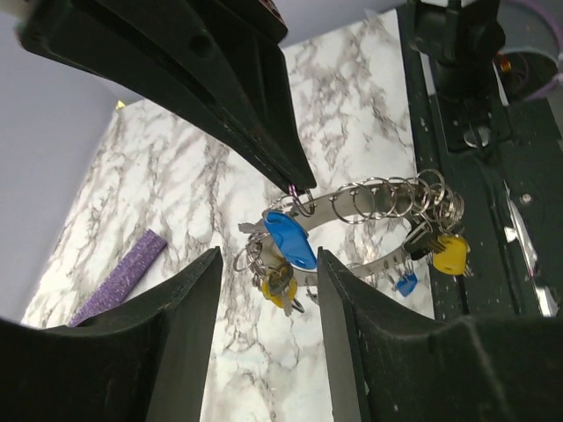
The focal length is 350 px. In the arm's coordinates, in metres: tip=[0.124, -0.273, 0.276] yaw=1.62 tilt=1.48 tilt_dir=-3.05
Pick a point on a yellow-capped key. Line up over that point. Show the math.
Yellow-capped key: pixel (450, 261)
Going straight down, the gripper lands at: (390, 365)
Offset right in the image ≈ 0.074 m
Offset up in the image ≈ 0.028 m
Image right, in the arm's axes = (cos(yaw), sin(yaw)) = (cos(1.62), sin(1.62)) = (-0.049, 0.999)
Image up, in the arm's axes = (-sin(yaw), cos(yaw)) = (-0.999, -0.049)
Move = offset right × image right + offset up × image up = 0.074 × (-0.049, 0.999) + 0.028 × (-0.999, -0.049) = (-0.032, 0.073) m
Goal = tip + move = (0.124, -0.273) + (-0.032, 0.073) = (0.092, -0.200) m
Length of the move = √((-0.032)² + 0.073²) = 0.080 m
Lined up to begin with (within 0.02 m)? 0.080 ≥ 0.02, so no
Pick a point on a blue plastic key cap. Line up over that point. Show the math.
Blue plastic key cap: pixel (288, 235)
Going straight down, the gripper lands at: (390, 365)
Offset right in the image ≈ -0.001 m
Offset up in the image ≈ 0.024 m
Image right, in the arm's axes = (cos(yaw), sin(yaw)) = (cos(1.62), sin(1.62)) = (-0.049, 0.999)
Image up, in the arm's axes = (-sin(yaw), cos(yaw)) = (-0.999, -0.049)
Move = offset right × image right + offset up × image up = -0.001 × (-0.049, 0.999) + 0.024 × (-0.999, -0.049) = (-0.024, -0.002) m
Goal = tip + move = (0.124, -0.273) + (-0.024, -0.002) = (0.100, -0.275) m
Length of the move = √((-0.024)² + (-0.002)²) = 0.024 m
Lined up to begin with (within 0.02 m)? 0.024 ≥ 0.02, so no
